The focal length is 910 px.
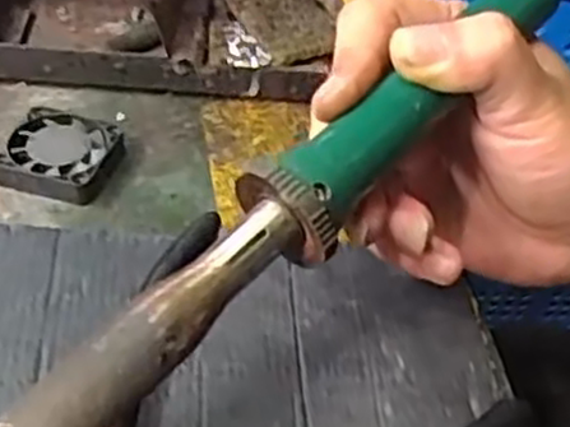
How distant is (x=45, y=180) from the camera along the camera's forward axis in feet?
1.140

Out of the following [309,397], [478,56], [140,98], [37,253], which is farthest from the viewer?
[140,98]

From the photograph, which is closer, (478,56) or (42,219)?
(478,56)

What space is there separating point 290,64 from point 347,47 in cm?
12.9

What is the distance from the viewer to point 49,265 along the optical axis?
32.0 cm

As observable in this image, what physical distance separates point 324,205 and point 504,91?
6.7 cm

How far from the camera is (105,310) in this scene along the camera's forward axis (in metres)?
0.312

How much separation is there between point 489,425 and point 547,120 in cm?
9.4

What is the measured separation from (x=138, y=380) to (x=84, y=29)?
256 millimetres

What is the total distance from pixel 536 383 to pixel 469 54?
0.747 ft

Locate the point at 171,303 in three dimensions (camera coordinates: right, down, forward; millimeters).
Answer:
(-28, 23, 228)

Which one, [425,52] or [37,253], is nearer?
[425,52]

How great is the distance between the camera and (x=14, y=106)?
39.0 centimetres

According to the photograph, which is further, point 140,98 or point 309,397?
point 140,98

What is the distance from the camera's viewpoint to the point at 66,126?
14.44 inches

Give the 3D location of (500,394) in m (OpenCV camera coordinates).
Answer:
(0.071, 0.059, 0.299)

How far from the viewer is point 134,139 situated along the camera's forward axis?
38.2 centimetres

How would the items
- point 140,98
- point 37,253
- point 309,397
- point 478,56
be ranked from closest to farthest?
point 478,56
point 309,397
point 37,253
point 140,98

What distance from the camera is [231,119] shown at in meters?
0.402

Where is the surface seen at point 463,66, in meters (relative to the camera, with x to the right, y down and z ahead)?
(0.051, -0.042, 0.259)

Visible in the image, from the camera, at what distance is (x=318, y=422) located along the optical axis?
0.933ft

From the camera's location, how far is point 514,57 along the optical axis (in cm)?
25.9

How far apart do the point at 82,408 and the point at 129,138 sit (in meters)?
0.188
